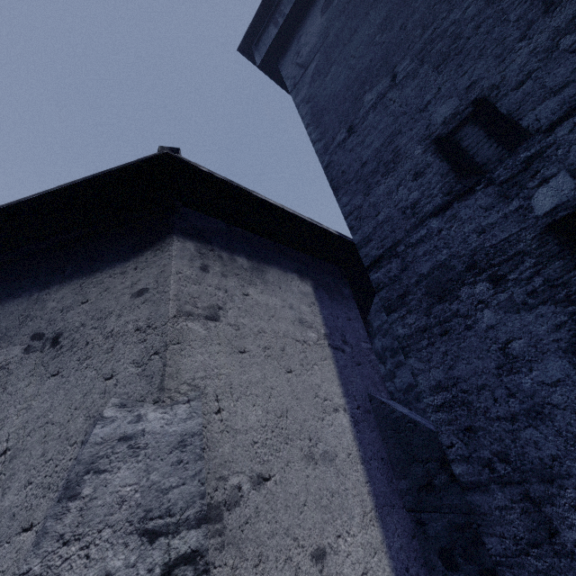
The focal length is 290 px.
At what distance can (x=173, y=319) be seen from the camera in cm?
258

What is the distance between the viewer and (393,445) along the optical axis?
3275 millimetres

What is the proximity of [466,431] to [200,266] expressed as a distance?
9.74ft

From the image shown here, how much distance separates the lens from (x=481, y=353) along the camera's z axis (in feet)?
8.37

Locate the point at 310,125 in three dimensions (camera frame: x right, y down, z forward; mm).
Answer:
(455, -3224, 5715)

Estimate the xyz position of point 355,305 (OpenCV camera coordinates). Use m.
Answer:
(1.09, 0.29, 4.68)

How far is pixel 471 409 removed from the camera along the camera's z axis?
99.1 inches

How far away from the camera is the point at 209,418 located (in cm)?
230

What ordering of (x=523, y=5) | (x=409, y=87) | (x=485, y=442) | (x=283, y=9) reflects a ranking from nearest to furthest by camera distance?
(x=485, y=442)
(x=523, y=5)
(x=409, y=87)
(x=283, y=9)

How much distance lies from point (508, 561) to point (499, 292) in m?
2.04

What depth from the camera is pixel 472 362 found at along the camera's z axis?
2596mm

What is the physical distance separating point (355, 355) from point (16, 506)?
3.47 metres

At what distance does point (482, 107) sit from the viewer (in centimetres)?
305

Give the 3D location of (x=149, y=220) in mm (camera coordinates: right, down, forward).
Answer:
(-1611, -782, 3357)

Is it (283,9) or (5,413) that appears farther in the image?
(283,9)

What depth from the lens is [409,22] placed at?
4.21 m

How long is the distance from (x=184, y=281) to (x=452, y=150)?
3237 millimetres

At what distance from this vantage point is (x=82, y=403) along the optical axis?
2309 mm

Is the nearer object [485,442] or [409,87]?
[485,442]

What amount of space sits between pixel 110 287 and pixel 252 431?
2.00 meters

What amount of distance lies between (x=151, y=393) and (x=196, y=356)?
1.46ft

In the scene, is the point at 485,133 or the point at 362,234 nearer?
the point at 485,133

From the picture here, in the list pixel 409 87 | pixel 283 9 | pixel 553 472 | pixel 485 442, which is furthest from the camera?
pixel 283 9
